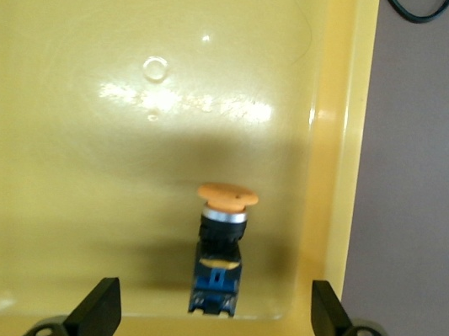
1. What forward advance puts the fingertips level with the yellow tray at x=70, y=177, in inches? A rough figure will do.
~2 in
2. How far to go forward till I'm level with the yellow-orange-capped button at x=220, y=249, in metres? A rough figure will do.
~0.03 m
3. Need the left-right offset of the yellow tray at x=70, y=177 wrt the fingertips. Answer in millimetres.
101 mm to the left
